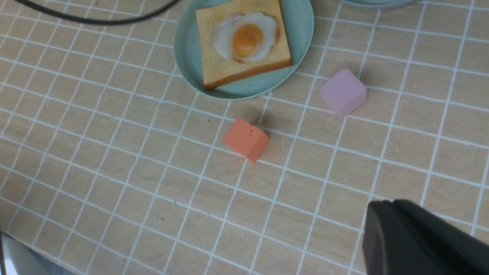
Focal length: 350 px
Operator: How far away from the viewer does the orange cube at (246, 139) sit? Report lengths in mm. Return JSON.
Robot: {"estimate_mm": 387}
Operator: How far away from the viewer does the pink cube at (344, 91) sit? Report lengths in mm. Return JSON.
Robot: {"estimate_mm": 372}
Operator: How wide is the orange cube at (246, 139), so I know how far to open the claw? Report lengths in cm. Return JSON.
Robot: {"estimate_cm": 5}
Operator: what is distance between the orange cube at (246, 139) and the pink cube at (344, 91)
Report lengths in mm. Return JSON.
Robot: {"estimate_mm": 118}
